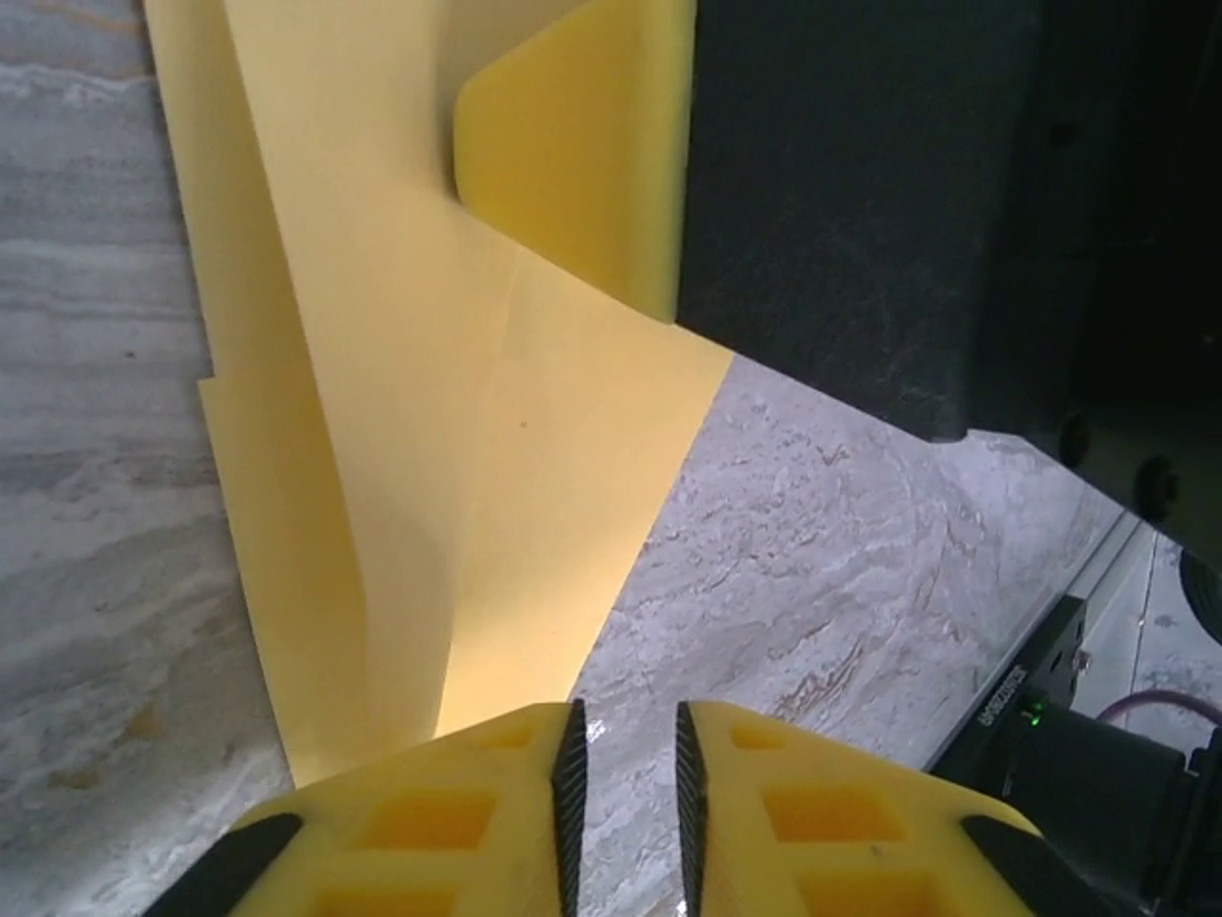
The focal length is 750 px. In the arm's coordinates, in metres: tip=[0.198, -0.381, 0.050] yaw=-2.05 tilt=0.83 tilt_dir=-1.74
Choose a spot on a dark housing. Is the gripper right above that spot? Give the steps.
Dark housing: at (860, 190)
Where the gripper would land: (467, 649)
Gap right in the picture ≈ 0.008 m
Gap up in the picture ≈ 0.064 m
Picture right, in the arm's axes = (cos(yaw), sin(yaw)) = (cos(-2.05), sin(-2.05)) = (-0.461, -0.887)
Picture up, in the arm's axes = (-sin(yaw), cos(yaw)) = (0.887, -0.461)
Move = gap right × picture right + gap up × picture up = 0.008 × (-0.461, -0.887) + 0.064 × (0.887, -0.461) = (0.053, -0.037) m
Goal = tip + move = (0.198, -0.381) + (0.053, -0.037) = (0.251, -0.418) m
Distance to move = √(0.053² + (-0.037)²) = 0.065 m
Lined up (within 0.02 m)? 0.065 ≥ 0.02, so no
